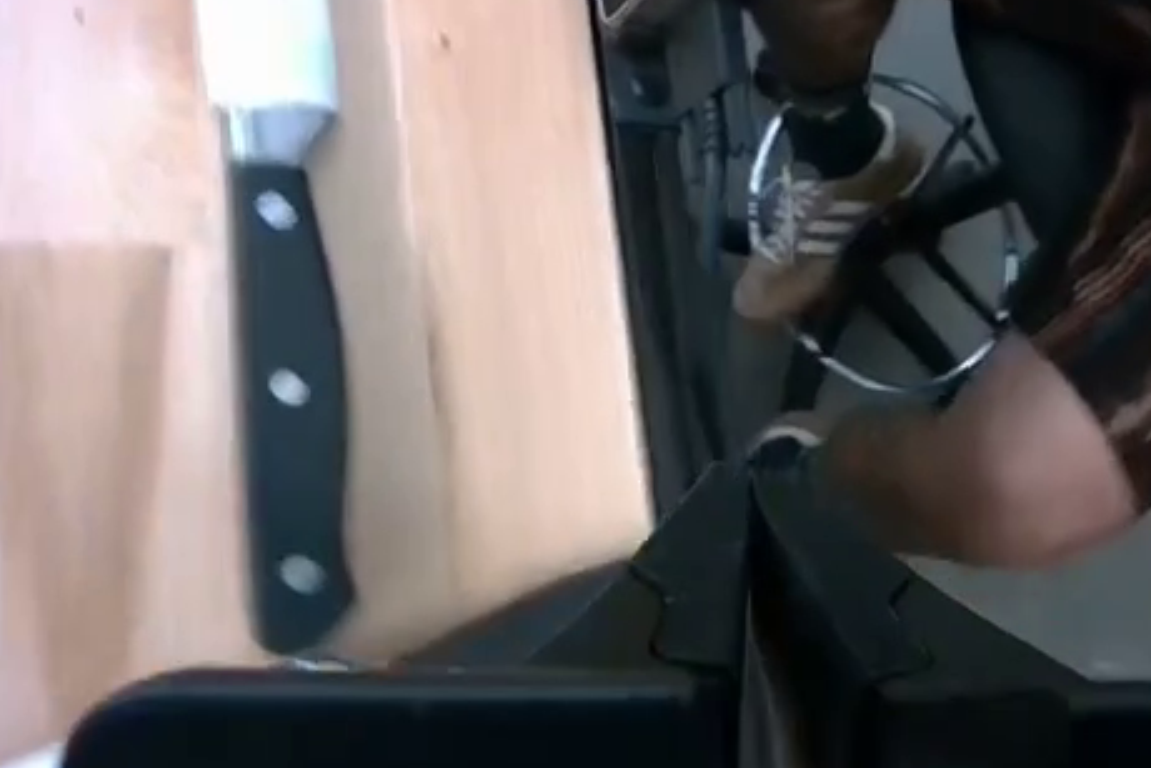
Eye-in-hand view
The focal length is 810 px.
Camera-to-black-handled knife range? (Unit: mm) 177 mm.
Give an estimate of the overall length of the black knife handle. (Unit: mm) 96 mm.
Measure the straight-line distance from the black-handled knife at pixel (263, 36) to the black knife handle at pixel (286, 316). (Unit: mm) 66 mm.
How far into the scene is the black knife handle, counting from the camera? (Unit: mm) 160 mm.
